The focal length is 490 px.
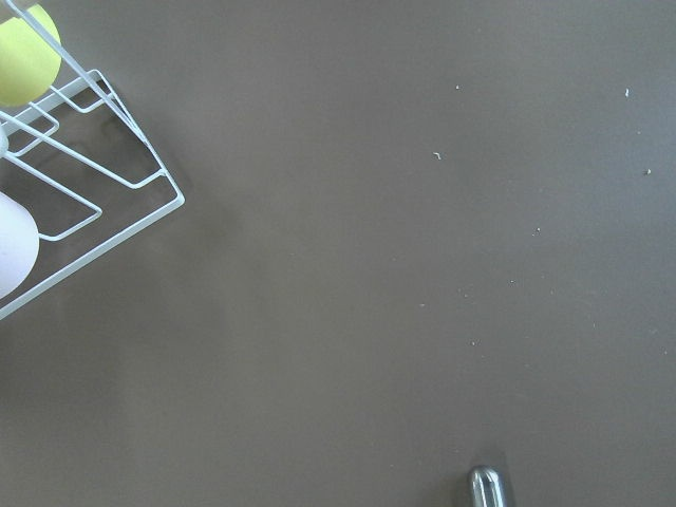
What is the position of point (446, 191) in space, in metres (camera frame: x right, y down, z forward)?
(0.088, -0.053, 0.403)

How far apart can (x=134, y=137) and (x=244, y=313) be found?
170 millimetres

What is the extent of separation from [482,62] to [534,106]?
58mm

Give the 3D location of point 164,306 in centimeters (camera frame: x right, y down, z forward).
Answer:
(-13.6, 3.9, 38.2)

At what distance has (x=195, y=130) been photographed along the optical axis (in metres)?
0.41

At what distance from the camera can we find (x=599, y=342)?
38.7 cm

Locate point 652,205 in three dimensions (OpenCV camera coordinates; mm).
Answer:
(260, -42, 406)

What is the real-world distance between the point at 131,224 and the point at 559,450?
14.76 inches

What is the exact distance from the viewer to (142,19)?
0.42 metres

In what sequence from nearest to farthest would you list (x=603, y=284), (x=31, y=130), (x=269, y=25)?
(x=31, y=130)
(x=603, y=284)
(x=269, y=25)

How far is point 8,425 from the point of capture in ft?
1.20

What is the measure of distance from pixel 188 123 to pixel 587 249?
0.34 m

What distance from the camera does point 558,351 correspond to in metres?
0.39

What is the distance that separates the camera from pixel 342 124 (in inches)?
16.14

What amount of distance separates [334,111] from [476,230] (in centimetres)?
15.4

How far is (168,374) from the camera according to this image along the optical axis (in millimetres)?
374

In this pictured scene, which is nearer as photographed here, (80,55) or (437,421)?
(437,421)

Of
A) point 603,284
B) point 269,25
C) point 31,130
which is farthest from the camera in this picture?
point 269,25

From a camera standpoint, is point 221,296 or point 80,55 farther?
point 80,55

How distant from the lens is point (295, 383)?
376mm

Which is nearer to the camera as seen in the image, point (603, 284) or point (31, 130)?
point (31, 130)

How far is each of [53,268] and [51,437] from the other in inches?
5.01

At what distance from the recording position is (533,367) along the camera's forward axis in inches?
15.05
